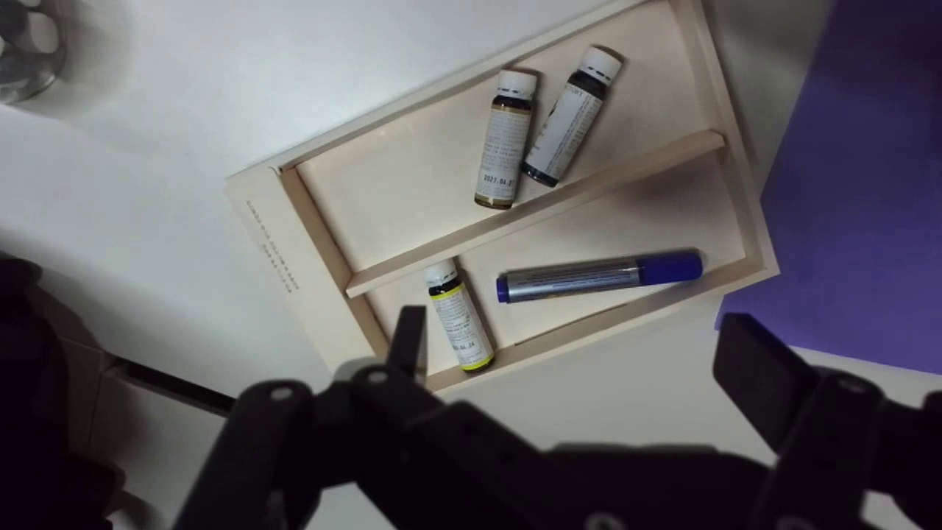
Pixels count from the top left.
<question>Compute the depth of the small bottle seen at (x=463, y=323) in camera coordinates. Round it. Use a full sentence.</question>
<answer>The estimated depth of the small bottle seen at (x=463, y=323) from the camera is 34 cm.</answer>
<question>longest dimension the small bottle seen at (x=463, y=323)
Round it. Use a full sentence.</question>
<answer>Judging from the image, the small bottle seen at (x=463, y=323) is about 7 cm long.</answer>
